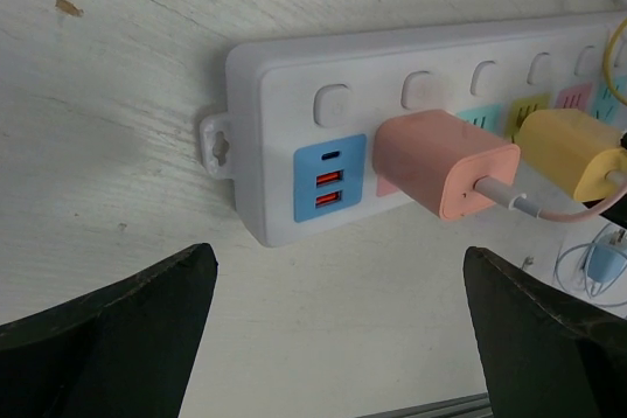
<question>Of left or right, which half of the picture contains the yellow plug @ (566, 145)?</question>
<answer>right</answer>
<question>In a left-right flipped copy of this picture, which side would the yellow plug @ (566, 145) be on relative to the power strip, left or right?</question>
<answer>left</answer>
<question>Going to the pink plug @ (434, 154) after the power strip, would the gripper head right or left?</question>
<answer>right</answer>
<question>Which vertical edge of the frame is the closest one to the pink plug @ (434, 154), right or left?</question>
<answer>right</answer>
